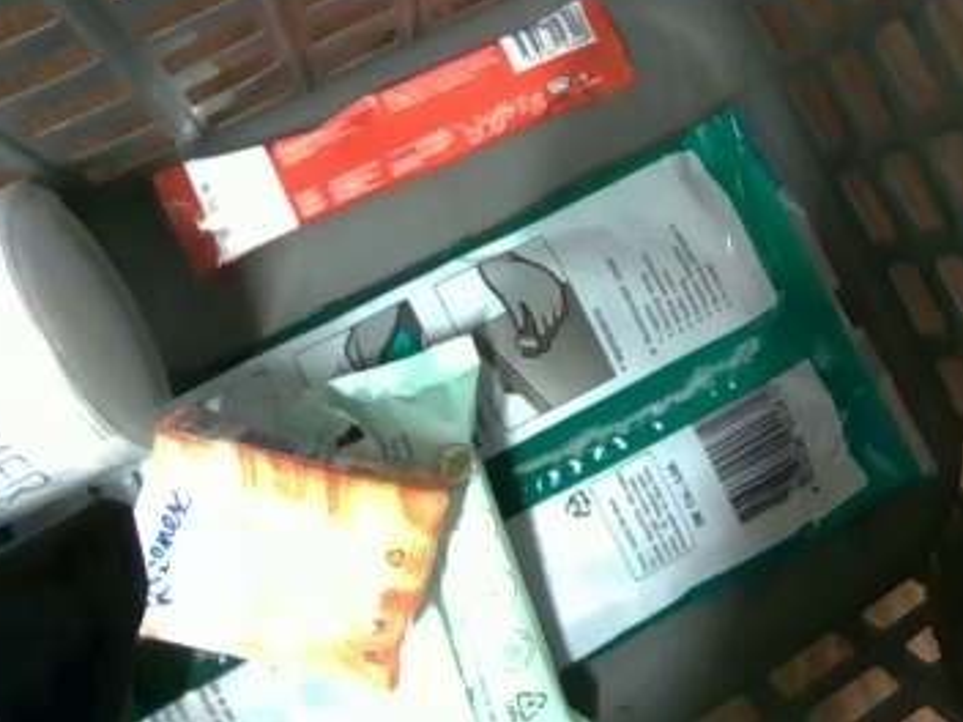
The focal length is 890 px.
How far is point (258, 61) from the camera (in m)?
0.240
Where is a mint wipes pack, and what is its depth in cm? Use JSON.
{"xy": [693, 428], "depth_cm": 28.5}
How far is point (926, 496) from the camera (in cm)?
29.5
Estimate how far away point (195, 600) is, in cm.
21.4
